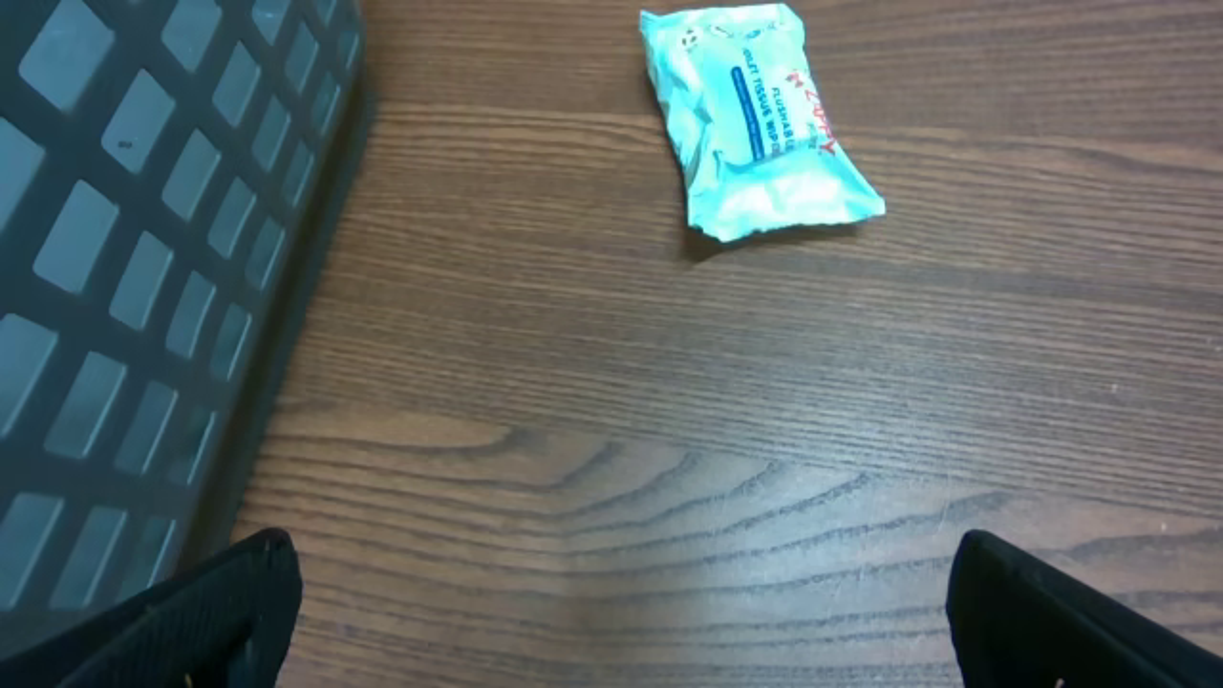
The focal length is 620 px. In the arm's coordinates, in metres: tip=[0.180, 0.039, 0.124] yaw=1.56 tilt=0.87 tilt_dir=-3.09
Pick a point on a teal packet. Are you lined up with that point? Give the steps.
Teal packet: pixel (774, 178)
Going straight down, the gripper lands at: (641, 594)
Gap right in the image: about 0.057 m
Gap up in the image: about 0.155 m
Image right, in the arm's axes = (cos(yaw), sin(yaw)) = (cos(1.56), sin(1.56)) = (0.011, 1.000)
Image up, in the arm's axes = (-sin(yaw), cos(yaw)) = (-1.000, 0.011)
Move = gap right * image right + gap up * image up = 0.057 * (0.011, 1.000) + 0.155 * (-1.000, 0.011) = (-0.154, 0.059) m
Goal = tip + move = (0.180, 0.039) + (-0.154, 0.059) = (0.026, 0.098) m
Distance to move = sqrt((-0.154)^2 + 0.059^2) = 0.165 m
Lined up (within 0.02 m)? 0.165 >= 0.02, so no
